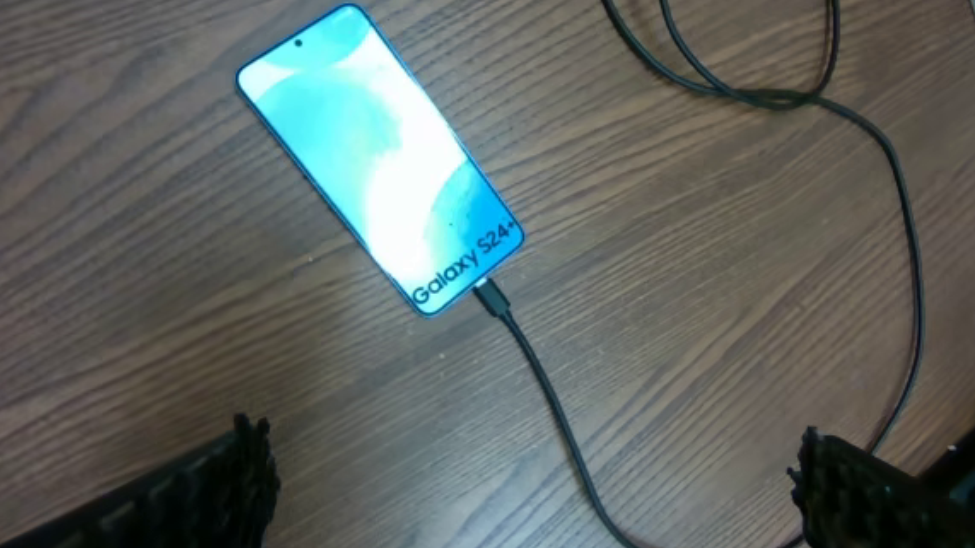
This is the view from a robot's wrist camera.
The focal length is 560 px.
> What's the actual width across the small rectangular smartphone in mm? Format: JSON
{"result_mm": 75}
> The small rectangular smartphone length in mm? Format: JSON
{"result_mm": 156}
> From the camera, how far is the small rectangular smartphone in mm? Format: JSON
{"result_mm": 282}
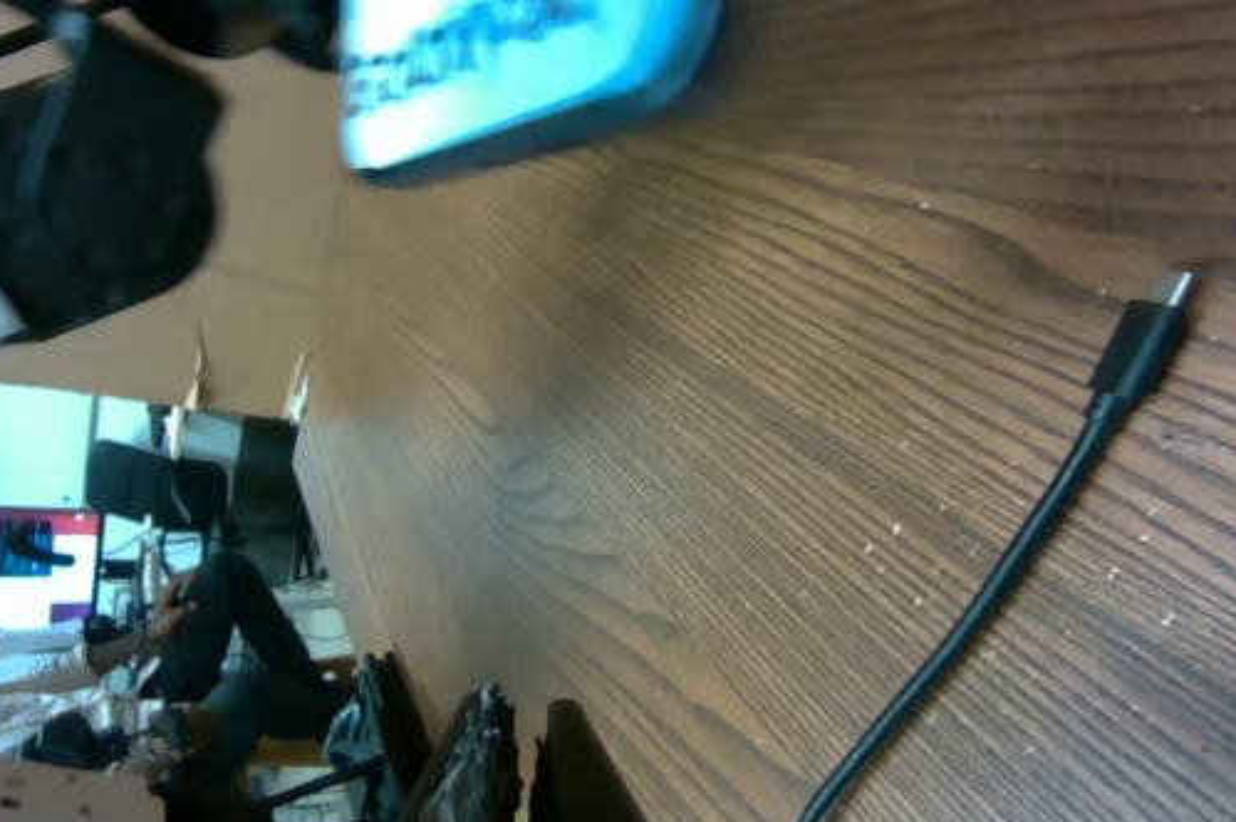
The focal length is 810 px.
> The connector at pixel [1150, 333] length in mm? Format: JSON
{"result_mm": 30}
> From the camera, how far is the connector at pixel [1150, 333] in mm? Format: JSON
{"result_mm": 164}
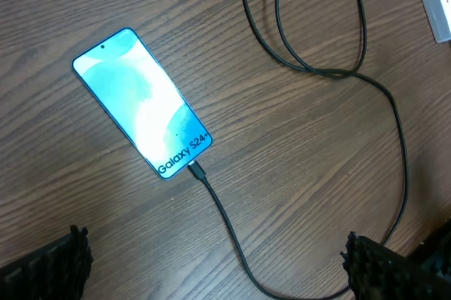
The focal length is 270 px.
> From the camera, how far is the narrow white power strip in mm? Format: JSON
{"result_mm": 426}
